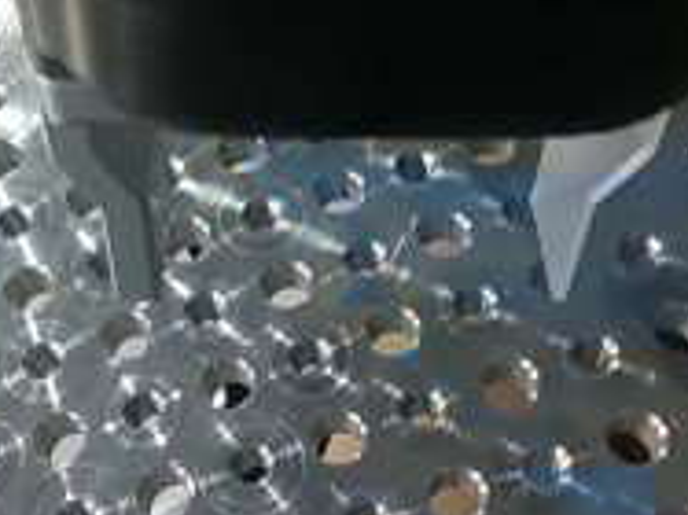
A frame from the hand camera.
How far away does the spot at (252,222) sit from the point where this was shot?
About 0.196 metres.

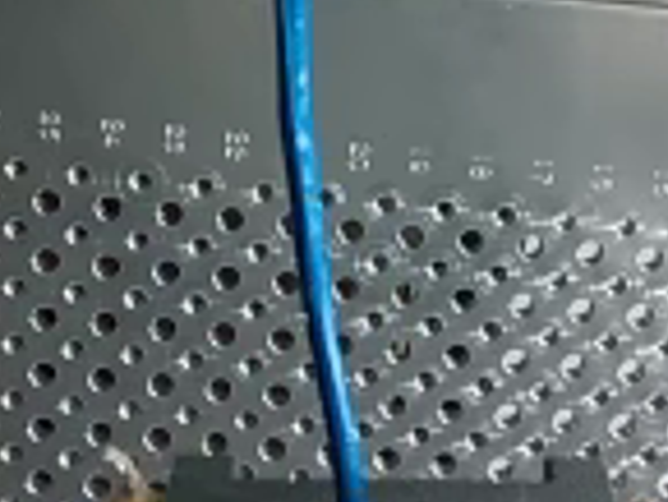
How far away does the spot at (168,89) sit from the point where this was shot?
About 0.447 metres.

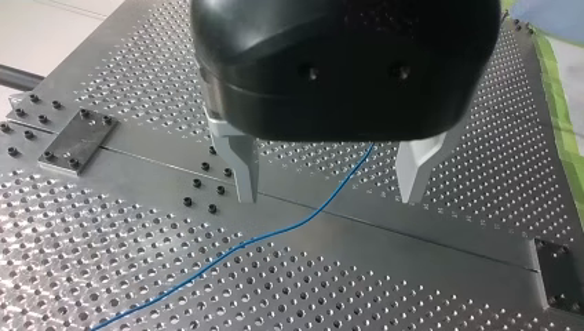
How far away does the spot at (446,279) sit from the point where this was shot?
About 0.500 metres.

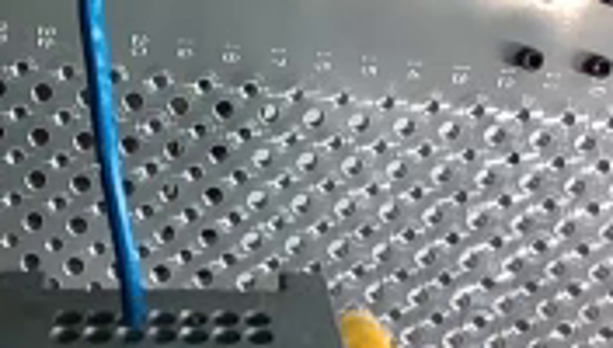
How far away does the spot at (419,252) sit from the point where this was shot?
About 0.492 metres.

